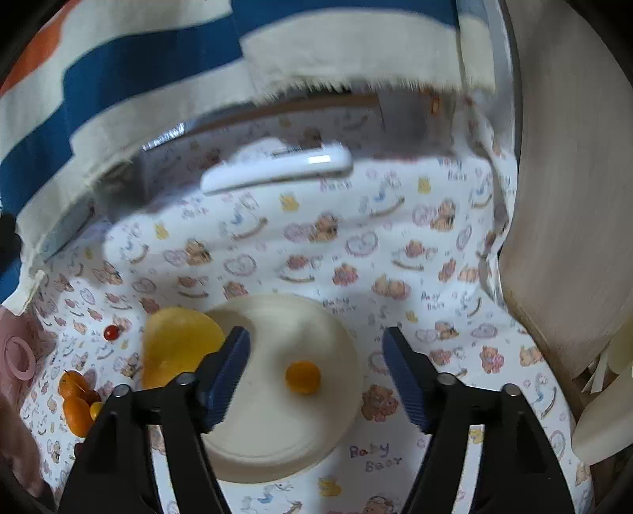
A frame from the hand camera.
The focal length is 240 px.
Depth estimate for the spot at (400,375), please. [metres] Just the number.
0.087
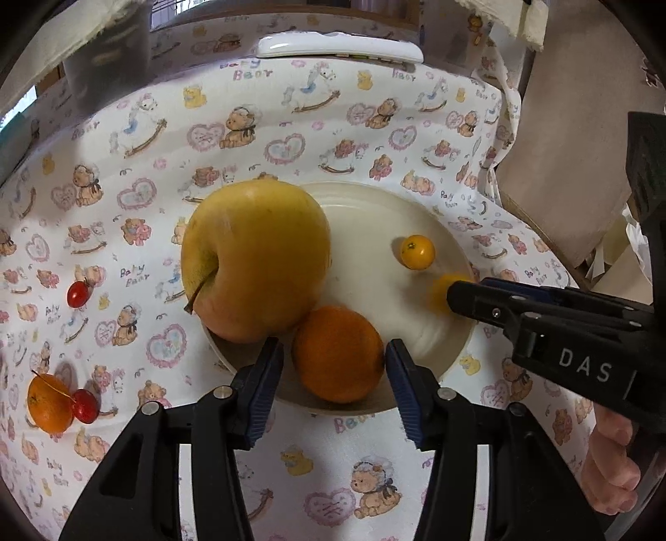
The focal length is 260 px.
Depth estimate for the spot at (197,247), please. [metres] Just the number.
0.115
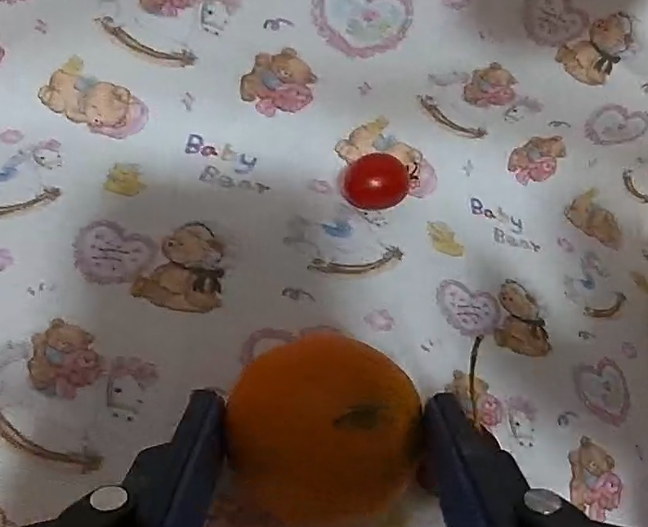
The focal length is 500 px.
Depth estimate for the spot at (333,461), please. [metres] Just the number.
0.103
